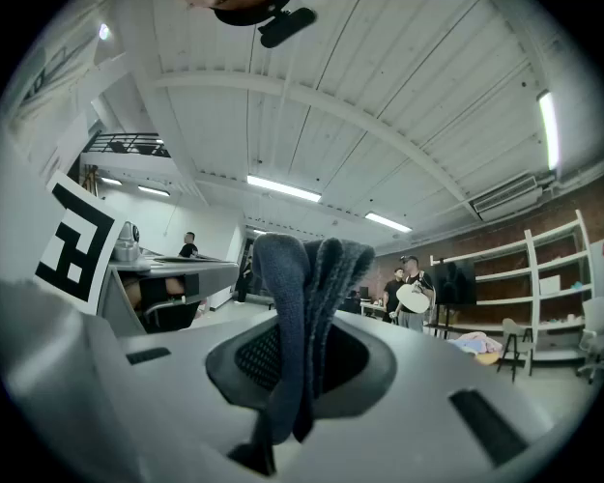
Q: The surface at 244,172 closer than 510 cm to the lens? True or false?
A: true
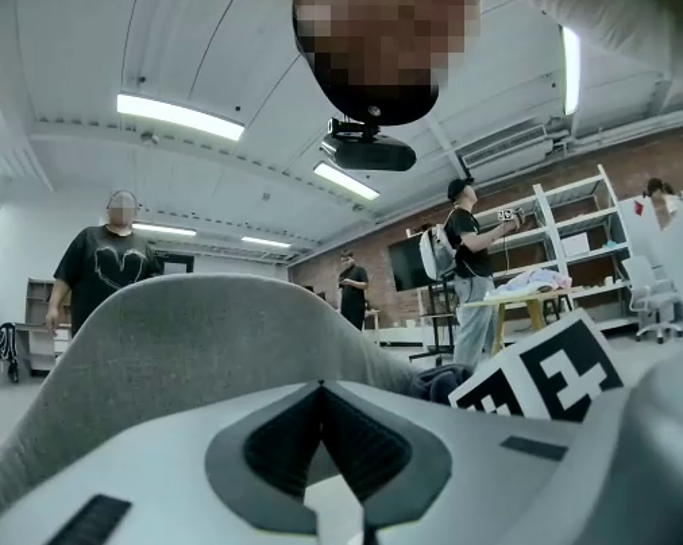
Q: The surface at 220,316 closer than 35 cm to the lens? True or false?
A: true
